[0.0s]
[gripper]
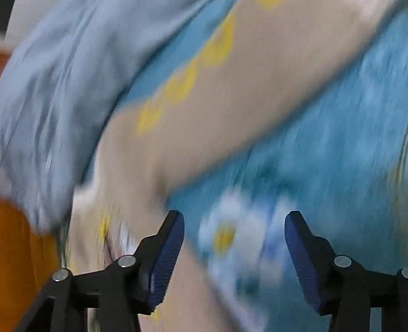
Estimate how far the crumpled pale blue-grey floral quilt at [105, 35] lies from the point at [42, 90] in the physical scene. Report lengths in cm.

29.4 cm

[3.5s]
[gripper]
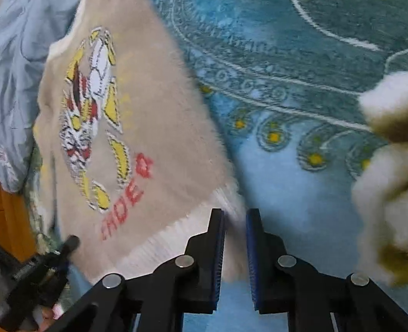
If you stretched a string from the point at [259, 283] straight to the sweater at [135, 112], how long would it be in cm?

15.8 cm

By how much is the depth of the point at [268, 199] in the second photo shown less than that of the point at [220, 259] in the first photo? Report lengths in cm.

3.8 cm

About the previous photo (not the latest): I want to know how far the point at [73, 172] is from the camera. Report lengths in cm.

47.0 cm

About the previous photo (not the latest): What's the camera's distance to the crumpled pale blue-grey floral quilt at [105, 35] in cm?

30.2 cm

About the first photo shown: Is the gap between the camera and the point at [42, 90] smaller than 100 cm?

Yep

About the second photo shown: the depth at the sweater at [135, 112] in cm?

18.4 cm

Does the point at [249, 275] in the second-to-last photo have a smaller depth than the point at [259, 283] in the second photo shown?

Nope

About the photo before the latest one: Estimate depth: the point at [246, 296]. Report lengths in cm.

15.9 cm

